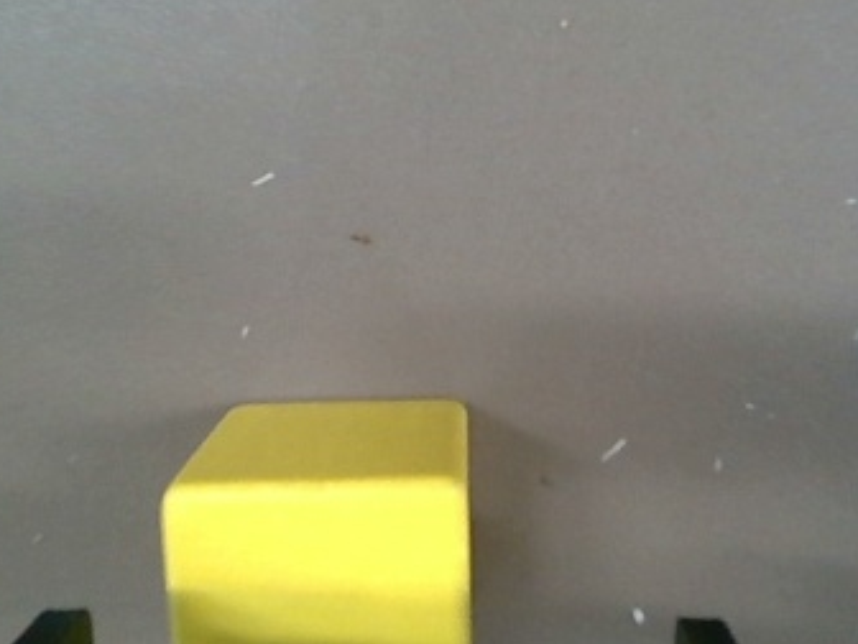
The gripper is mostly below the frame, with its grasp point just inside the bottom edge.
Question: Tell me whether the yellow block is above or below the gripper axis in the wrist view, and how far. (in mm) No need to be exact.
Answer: up 13

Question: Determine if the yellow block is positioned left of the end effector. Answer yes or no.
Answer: yes

